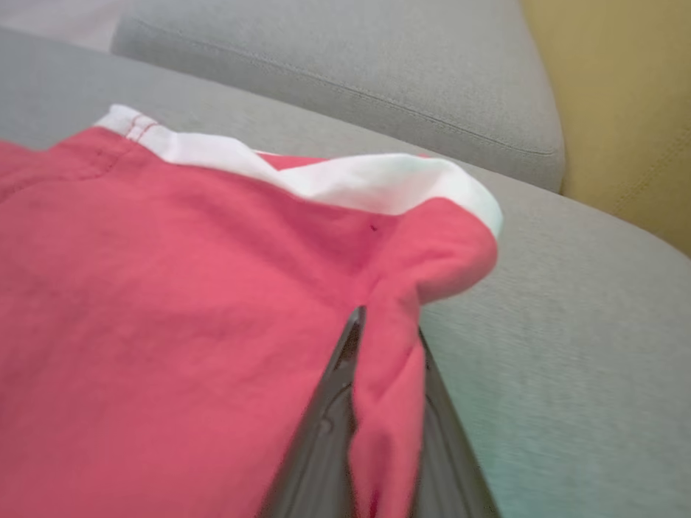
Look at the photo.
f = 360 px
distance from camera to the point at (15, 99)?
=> about 21.1 centimeters
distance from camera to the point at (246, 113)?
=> about 26.7 centimeters
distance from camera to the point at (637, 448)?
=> about 14.8 centimeters
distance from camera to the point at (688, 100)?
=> about 31.7 centimeters
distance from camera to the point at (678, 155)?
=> about 32.8 centimeters
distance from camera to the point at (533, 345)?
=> about 17.5 centimeters
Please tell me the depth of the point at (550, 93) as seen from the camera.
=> about 51.0 centimeters
